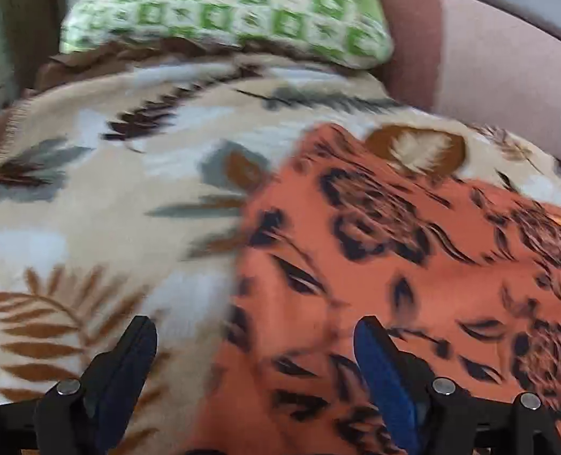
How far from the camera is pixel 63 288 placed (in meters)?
0.17

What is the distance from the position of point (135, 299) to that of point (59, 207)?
0.12 m

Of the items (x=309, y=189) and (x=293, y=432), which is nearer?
(x=293, y=432)

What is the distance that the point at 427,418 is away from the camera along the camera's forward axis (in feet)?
0.21

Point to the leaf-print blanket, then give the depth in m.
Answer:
(39, 241), 0.192 m

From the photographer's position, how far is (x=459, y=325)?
5.82 inches

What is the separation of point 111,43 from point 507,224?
47.9cm

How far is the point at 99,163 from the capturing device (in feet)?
0.85

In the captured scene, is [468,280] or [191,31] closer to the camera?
[468,280]

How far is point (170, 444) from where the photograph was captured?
0.12 metres

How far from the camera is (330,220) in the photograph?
0.594 ft

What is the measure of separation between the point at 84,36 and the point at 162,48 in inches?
7.12

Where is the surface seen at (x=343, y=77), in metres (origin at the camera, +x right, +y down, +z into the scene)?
(0.087, -0.200, 0.398)

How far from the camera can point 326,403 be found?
0.12 meters

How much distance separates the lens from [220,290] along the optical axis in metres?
0.18

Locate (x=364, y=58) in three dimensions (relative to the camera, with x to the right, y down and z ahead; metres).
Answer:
(0.109, -0.212, 0.363)

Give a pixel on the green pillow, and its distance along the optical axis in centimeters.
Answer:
(232, 0), 34.4 centimeters

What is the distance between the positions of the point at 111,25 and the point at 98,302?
420 mm
